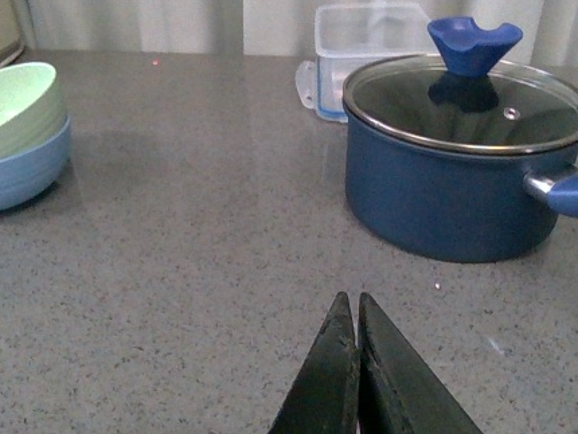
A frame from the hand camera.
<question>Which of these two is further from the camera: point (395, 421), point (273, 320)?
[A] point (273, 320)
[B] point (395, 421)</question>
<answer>A</answer>
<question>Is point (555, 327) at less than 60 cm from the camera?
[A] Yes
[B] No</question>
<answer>A</answer>
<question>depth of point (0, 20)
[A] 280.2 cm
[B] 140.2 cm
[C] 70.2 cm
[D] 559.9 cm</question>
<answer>C</answer>
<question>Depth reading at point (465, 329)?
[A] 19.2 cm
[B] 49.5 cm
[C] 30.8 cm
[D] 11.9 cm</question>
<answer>C</answer>
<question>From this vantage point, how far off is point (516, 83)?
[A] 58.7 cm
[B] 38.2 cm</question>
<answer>B</answer>
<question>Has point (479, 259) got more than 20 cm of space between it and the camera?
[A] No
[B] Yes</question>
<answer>B</answer>
